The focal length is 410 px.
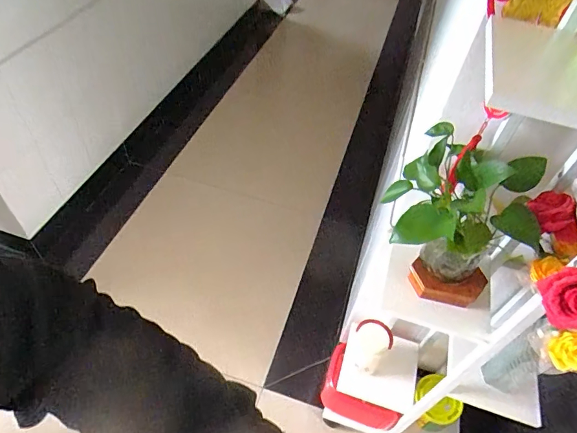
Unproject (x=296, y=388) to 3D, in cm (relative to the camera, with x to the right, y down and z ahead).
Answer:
(2.8, 60.4, 144.3)

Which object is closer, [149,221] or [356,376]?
[356,376]

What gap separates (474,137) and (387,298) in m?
0.35

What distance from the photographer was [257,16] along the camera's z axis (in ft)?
8.28

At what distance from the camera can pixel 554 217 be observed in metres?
0.60

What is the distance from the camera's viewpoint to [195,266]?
8.102 feet

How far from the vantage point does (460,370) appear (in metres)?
0.83

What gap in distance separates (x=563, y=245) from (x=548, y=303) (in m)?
0.18

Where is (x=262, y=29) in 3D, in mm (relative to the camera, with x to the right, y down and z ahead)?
(-167, -1221, 2670)

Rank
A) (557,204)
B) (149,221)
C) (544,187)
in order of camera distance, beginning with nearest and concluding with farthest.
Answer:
(557,204) → (544,187) → (149,221)

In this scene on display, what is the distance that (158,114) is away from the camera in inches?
82.32

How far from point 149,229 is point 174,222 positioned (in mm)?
180

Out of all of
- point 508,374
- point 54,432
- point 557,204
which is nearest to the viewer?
point 557,204

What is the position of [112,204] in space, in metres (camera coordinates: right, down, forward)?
(-0.791, -0.055, 1.856)

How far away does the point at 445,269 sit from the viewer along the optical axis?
722 millimetres

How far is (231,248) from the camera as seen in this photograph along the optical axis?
2392 millimetres

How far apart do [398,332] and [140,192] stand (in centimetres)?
133.3

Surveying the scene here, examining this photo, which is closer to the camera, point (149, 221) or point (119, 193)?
point (119, 193)

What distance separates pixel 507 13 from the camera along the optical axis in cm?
52.0

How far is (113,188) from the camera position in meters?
1.86

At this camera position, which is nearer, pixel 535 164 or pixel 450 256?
pixel 535 164

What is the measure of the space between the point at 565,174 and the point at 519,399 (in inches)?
22.13

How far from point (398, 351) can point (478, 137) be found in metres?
0.71
